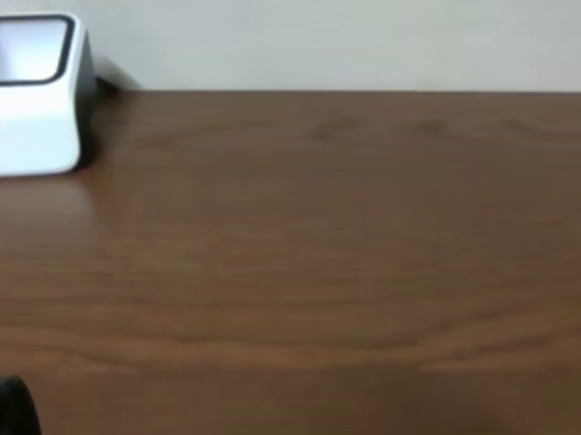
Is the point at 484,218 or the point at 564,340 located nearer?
the point at 564,340

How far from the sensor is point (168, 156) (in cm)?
50.9

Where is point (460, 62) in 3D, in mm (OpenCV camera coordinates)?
(158, -144, 584)

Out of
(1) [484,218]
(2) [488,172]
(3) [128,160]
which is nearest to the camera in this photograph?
(1) [484,218]

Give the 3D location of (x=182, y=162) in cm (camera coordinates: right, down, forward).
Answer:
(-8.1, -4.2, 50.2)

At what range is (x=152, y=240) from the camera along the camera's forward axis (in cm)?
41.8

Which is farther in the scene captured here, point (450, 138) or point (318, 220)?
point (450, 138)

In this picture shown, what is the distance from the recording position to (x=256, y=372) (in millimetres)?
323

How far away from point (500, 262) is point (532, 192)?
3.58 inches

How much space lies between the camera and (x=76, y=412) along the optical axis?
309 millimetres

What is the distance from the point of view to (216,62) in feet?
1.969

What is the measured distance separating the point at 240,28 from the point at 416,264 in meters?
0.302

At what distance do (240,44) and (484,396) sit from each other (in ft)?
1.305

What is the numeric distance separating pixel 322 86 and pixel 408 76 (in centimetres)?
8.1

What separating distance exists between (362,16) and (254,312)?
321mm

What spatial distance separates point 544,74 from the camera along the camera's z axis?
585 mm

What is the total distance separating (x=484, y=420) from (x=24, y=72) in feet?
1.301

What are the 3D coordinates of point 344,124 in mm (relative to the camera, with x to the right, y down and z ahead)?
(47, -79, 549)

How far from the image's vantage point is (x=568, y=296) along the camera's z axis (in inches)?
14.14

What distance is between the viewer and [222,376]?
0.323 m

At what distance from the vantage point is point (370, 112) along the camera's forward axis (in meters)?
0.567

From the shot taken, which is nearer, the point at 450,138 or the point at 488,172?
the point at 488,172

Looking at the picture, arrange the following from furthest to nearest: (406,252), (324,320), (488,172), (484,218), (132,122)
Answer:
(132,122), (488,172), (484,218), (406,252), (324,320)
